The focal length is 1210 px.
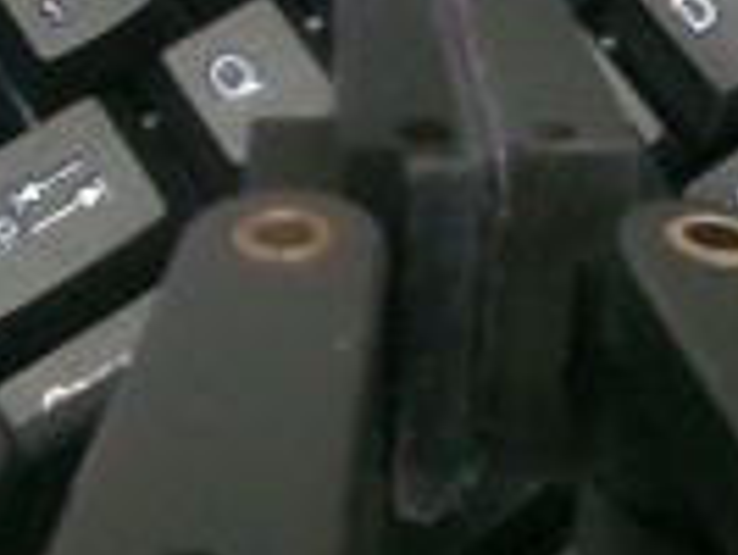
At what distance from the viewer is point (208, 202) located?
0.370 feet

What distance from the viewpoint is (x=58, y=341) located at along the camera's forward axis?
108mm

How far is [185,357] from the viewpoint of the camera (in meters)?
0.068

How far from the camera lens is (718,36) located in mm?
116

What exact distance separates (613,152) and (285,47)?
0.042 m

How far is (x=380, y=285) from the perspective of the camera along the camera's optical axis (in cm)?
7.4

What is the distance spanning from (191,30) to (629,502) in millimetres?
64

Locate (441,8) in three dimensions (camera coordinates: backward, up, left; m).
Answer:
(-0.097, 0.022, -0.006)

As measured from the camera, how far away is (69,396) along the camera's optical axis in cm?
10.5

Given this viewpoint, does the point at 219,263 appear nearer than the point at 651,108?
Yes

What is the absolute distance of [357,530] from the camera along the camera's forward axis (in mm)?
60

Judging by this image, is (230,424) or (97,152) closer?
(230,424)

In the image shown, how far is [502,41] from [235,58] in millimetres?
30

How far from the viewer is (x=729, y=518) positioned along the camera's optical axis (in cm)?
6.5

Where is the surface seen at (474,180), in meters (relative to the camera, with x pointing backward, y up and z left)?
(-0.081, 0.007, -0.007)

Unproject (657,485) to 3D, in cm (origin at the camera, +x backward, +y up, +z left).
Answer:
(-7.7, -1.3, -1.8)

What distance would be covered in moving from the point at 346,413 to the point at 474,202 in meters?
0.023

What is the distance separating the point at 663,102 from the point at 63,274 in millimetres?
60

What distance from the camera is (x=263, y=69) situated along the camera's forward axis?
112mm

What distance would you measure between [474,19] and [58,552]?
0.057 m

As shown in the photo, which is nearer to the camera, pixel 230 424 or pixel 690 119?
pixel 230 424
